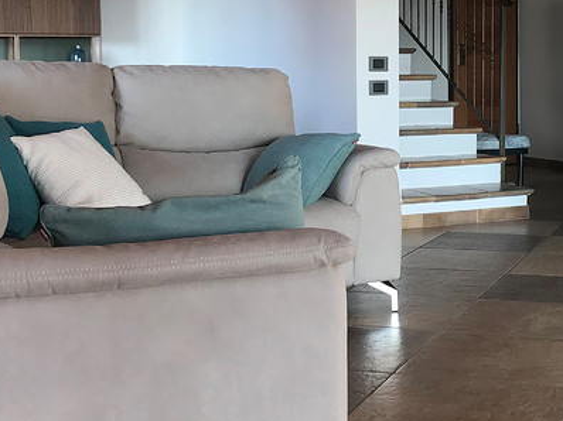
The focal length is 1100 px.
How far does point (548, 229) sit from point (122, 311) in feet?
15.2

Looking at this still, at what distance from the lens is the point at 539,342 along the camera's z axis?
3.91m

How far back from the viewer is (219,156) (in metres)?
4.57

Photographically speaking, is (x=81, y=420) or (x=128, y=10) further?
(x=128, y=10)

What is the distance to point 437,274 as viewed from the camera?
16.9ft

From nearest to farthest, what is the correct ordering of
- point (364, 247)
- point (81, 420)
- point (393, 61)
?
1. point (81, 420)
2. point (364, 247)
3. point (393, 61)

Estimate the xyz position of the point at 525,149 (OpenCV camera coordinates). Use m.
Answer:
(1.64, -0.41, 7.24)

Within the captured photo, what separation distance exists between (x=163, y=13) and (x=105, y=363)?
7229 mm

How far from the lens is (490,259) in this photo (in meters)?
5.48

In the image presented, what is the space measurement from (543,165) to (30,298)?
8.16 meters

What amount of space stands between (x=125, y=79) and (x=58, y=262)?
2.60 metres

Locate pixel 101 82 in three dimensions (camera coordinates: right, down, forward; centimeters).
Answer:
(-71, -51, 446)

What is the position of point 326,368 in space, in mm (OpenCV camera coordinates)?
(91, 313, 2215)

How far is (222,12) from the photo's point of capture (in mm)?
8155

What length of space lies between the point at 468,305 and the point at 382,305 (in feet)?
1.19

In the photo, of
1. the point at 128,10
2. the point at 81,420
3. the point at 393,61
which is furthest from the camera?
the point at 128,10

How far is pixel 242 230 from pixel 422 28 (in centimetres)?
738

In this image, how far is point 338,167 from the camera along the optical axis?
14.1 feet

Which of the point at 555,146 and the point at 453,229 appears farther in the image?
the point at 555,146

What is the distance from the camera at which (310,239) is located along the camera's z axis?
7.11ft

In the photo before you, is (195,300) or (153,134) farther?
(153,134)

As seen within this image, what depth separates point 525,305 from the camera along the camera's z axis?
4458 millimetres

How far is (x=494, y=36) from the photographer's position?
9539 mm
